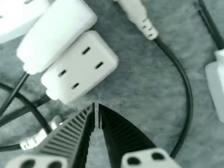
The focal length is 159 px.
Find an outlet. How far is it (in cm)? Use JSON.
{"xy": [82, 66], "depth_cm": 9.5}
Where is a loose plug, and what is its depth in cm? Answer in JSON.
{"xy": [138, 16], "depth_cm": 9.2}
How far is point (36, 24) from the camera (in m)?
0.087
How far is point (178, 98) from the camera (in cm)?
11.4
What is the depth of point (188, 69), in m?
0.105
